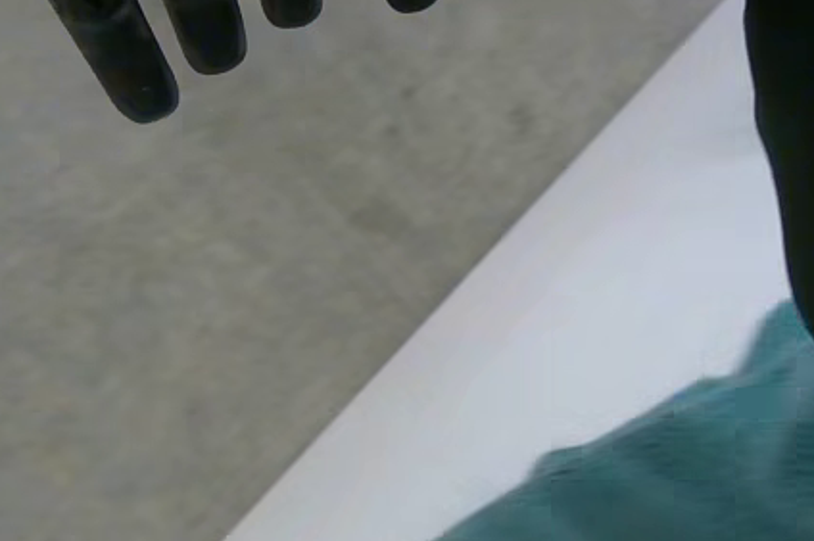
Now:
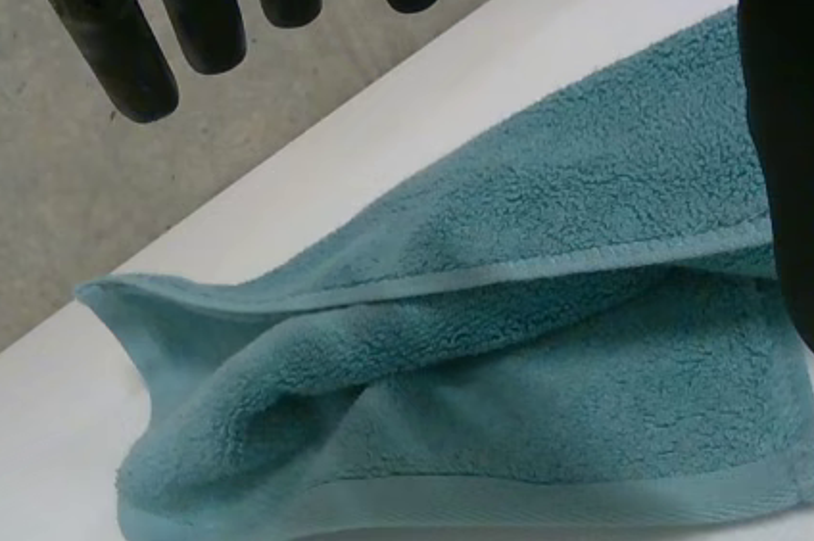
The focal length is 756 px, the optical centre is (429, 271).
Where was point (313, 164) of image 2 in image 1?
[374, 430]
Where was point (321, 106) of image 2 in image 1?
[379, 355]
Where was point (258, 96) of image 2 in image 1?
[319, 362]
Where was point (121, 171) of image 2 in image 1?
[207, 459]
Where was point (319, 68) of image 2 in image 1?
[371, 321]
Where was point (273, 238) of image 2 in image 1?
[340, 533]
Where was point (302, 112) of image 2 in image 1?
[362, 365]
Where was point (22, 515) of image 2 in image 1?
out of view
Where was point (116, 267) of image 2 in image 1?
out of view
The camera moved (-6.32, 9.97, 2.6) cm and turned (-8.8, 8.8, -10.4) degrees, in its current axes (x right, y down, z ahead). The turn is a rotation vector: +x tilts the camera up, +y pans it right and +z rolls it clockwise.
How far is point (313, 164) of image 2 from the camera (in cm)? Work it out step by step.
Match in image 1: (374, 430)
Lens distortion: small
With the camera's turn undone = (374, 430) rotated by (8.8, -8.8, 10.4) degrees = (240, 291)
Parallax in y = 291 - 164 = 127 px
Pixels from centre = 291 - 271 = 20 px
Depth = (focal length × move down - pixels from centre × move ahead) / parallax = (756 × 9.97 - 20 × 2.6) / 127 = (7537.32 - 52) / 127 = 7485.32 / 127 = 58.9 cm
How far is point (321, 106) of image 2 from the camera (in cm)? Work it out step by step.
Match in image 1: (379, 355)
Lens distortion: small
With the camera's turn undone = (379, 355) rotated by (8.8, -8.8, 10.4) degrees = (257, 218)
Parallax in y = 218 - 106 = 112 px
Pixels from centre = 218 - 271 = -53 px
Depth = (focal length × move down - pixels from centre × move ahead) / parallax = (756 × 9.97 - (-53) × 2.6) / 112 = (7537.32 - (-137.8)) / 112 = 7675.12 / 112 = 68.5 cm
